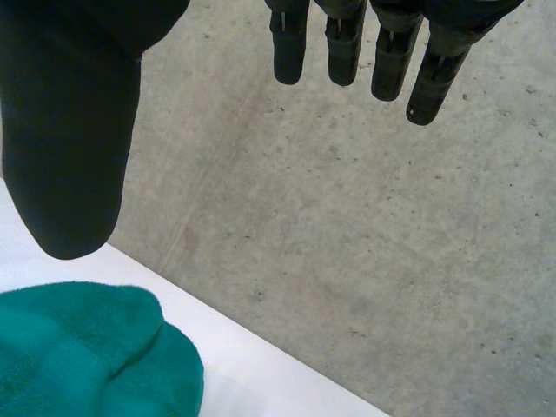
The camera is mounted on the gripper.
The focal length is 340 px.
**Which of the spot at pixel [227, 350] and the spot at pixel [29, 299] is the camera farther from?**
the spot at pixel [227, 350]

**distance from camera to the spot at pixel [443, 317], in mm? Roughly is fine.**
637 mm

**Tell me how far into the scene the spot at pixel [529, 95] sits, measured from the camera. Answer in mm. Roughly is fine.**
598 mm

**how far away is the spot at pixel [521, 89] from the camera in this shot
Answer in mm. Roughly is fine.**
599 mm

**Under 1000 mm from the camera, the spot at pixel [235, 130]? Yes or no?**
yes

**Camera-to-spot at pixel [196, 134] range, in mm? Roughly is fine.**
705 mm

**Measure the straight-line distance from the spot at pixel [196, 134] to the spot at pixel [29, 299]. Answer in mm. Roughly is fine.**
440 mm

